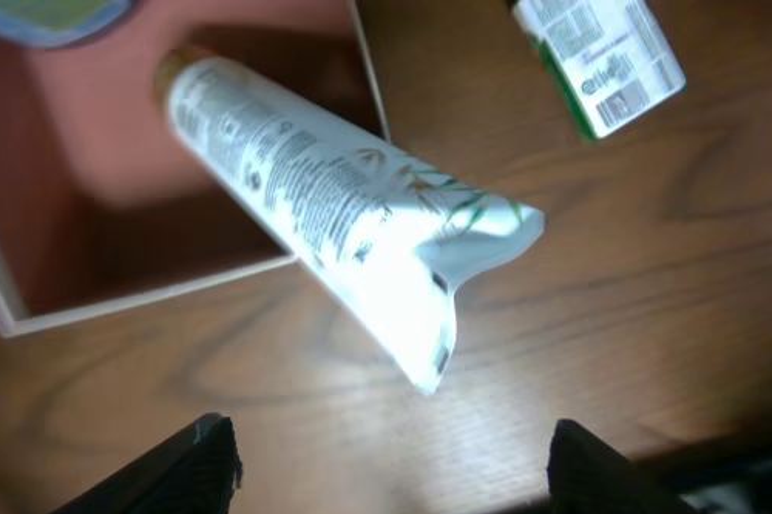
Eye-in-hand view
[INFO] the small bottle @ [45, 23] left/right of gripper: Left
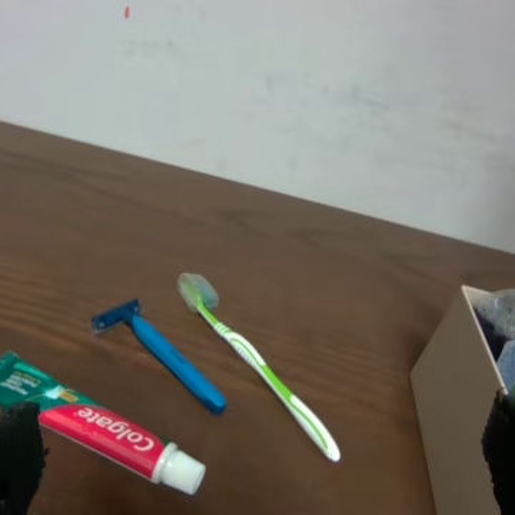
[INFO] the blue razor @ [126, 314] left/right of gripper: Left
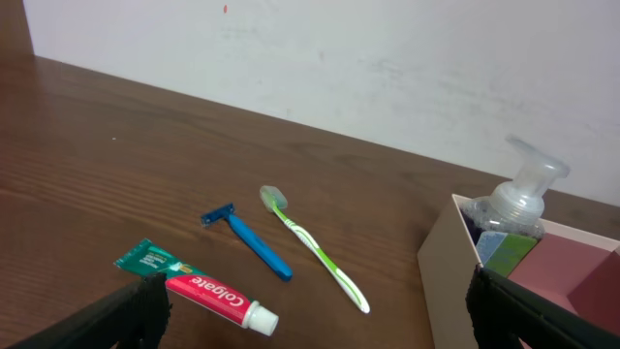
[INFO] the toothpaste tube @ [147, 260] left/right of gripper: Left
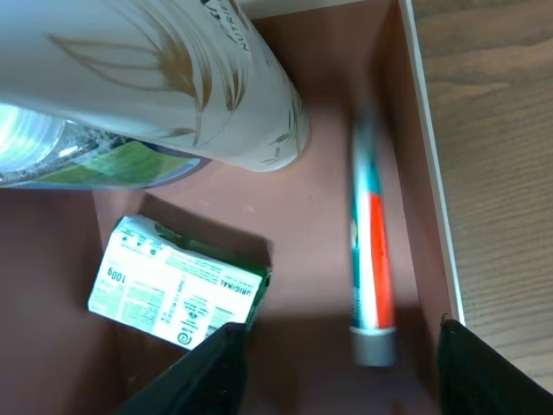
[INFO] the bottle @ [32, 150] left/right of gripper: Left
